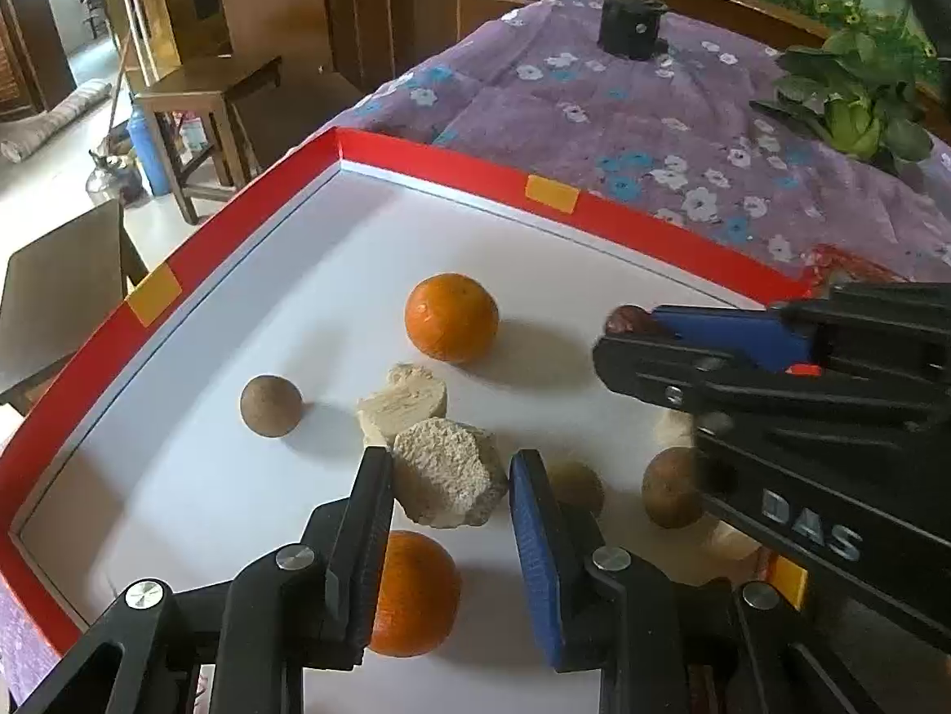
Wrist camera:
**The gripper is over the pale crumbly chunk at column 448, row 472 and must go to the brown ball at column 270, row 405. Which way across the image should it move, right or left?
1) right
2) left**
2

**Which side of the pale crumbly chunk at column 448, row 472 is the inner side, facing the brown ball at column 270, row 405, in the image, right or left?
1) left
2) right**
1

